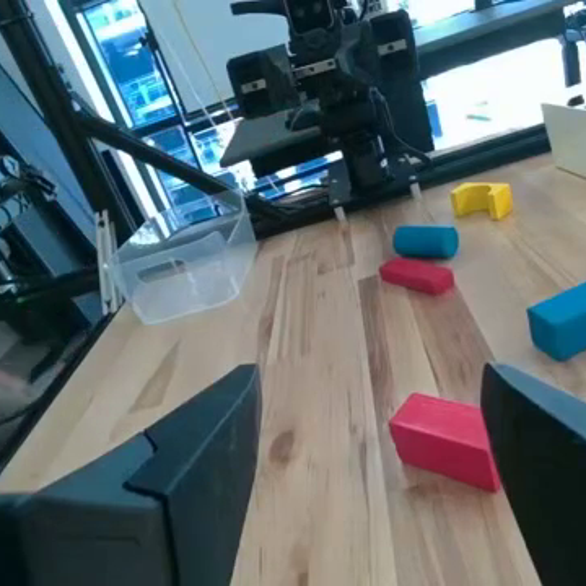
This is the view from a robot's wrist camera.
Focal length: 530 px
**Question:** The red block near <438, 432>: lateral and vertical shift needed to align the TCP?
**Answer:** 4.8 centimetres right, 11.1 centimetres down

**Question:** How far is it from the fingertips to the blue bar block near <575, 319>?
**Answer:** 26.4 centimetres

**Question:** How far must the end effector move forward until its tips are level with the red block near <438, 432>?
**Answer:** 14.1 centimetres

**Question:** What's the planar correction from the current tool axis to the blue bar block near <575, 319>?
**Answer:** 14.4 centimetres right, 7.5 centimetres down

